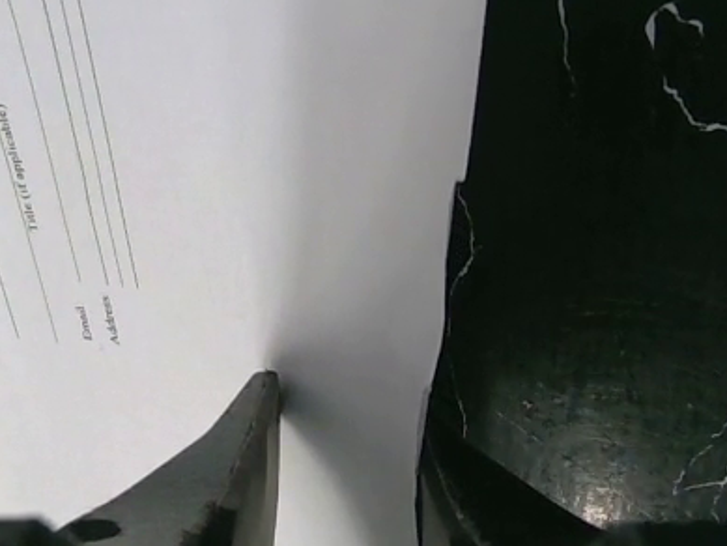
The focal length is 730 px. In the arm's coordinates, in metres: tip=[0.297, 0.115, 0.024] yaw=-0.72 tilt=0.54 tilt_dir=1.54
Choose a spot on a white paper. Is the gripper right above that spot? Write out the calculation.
White paper: at (242, 81)
Spot straight below the gripper: (363, 363)
Error right in the image ≈ -0.024 m
Error up in the image ≈ 0.060 m
Image right, in the arm's axes = (cos(yaw), sin(yaw)) = (cos(-0.72), sin(-0.72)) = (0.752, -0.659)
Image up, in the arm's axes = (-sin(yaw), cos(yaw)) = (0.659, 0.752)
Move = error right × image right + error up × image up = -0.024 × (0.752, -0.659) + 0.060 × (0.659, 0.752) = (0.021, 0.061) m
Goal = tip + move = (0.297, 0.115) + (0.021, 0.061) = (0.318, 0.176) m
Length of the move = √(0.021² + 0.061²) = 0.065 m
Lined up (within 0.02 m)? 0.065 ≥ 0.02, so no
